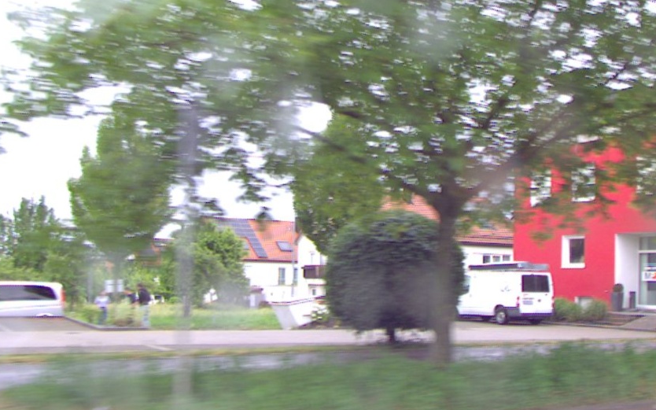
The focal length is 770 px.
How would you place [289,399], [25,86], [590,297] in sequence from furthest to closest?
[590,297]
[25,86]
[289,399]

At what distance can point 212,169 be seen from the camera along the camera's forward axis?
739 centimetres

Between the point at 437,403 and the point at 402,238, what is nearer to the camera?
the point at 437,403

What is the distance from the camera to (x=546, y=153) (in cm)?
1017

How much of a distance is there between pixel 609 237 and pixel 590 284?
2.12m

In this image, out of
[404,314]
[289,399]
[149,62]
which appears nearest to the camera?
[289,399]

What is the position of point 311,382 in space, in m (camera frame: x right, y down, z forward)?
(-0.17, 1.70, 7.62)

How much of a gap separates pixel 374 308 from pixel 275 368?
6.21 metres

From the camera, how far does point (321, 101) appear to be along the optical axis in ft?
26.6

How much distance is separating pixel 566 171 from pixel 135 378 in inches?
229

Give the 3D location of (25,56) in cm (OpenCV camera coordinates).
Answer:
(-310, -146, 800)

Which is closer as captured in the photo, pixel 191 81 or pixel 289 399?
pixel 289 399

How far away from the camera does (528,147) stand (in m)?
9.34

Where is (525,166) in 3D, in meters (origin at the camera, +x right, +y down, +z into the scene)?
(2.62, -0.48, 10.47)

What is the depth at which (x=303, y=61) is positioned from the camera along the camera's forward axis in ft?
19.5

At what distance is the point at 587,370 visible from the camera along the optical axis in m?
8.29

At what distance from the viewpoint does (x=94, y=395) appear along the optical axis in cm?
730

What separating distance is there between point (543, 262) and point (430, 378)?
29.1 m

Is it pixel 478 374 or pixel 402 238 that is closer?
pixel 478 374

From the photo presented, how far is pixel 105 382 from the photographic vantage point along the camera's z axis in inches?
290

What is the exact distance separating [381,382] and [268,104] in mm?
2945

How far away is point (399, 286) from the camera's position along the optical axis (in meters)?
13.9

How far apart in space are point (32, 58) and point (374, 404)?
4148mm
